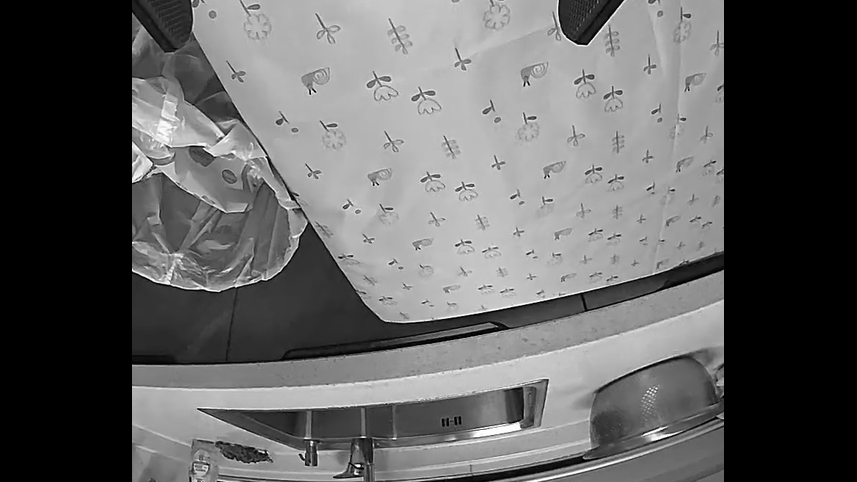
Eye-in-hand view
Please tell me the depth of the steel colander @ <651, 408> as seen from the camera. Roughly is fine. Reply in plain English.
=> Along the camera's viewing axis, the steel colander @ <651, 408> is 24 inches out.
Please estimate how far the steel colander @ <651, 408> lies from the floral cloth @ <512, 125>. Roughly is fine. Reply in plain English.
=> The 3D distance between the steel colander @ <651, 408> and the floral cloth @ <512, 125> comes to 22 inches.
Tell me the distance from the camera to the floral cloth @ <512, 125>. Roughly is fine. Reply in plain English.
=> The floral cloth @ <512, 125> appears at a camera distance of 12 inches.
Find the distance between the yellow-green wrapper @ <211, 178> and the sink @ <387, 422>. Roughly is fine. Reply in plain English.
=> The direct distance between the yellow-green wrapper @ <211, 178> and the sink @ <387, 422> works out to 30 inches.
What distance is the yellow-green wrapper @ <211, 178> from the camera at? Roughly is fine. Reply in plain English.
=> From the viewpoint of this photo, the yellow-green wrapper @ <211, 178> is 15 inches away.
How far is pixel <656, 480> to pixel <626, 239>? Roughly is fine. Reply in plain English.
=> The Euclidean distance from pixel <656, 480> to pixel <626, 239> measures 31 inches.
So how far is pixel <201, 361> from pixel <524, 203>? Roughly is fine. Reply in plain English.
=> Pixel <524, 203> lies at a distance from pixel <201, 361> of about 21 inches.
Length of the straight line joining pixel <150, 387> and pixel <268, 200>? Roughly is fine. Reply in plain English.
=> The vector from pixel <150, 387> to pixel <268, 200> has a length of 16 inches.
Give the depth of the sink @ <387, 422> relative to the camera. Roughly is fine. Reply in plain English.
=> The camera depth at the sink @ <387, 422> is 38 inches.
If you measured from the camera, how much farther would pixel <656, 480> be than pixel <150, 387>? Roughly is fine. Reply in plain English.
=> From the viewpoint, pixel <656, 480> is farther than pixel <150, 387> by approximately 11 inches.
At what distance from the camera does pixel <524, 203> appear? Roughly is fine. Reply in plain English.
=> From the viewpoint of this photo, pixel <524, 203> is 15 inches away.
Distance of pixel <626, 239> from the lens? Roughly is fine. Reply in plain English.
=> By my estimate, pixel <626, 239> is 18 inches from the camera.
